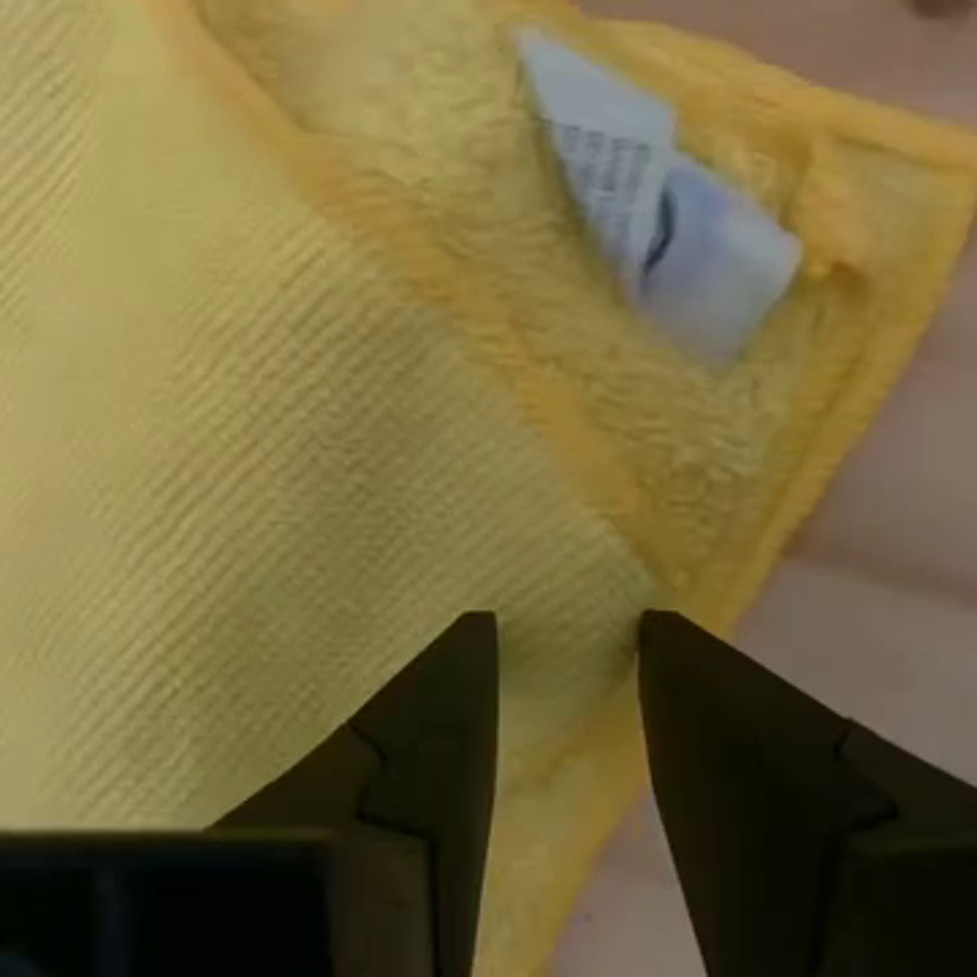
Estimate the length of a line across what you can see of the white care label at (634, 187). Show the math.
Physical span ≈ 3.8 cm
Edge pixels: (530, 79), (761, 320)
Apparent span = √((761 − 530)² + (320 − 79)²) = 334 px
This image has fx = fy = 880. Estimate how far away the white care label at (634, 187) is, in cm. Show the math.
Distance = focal length × physical span / apparent span = 880 × 3.8 / 334 = 10.0 cm
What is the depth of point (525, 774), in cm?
11.9
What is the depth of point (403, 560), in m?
0.110
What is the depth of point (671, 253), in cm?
10.1
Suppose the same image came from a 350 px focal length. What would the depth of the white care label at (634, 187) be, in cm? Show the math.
Distance = focal length × physical span / apparent span = 350 × 3.8 / 334 = 4.0 cm
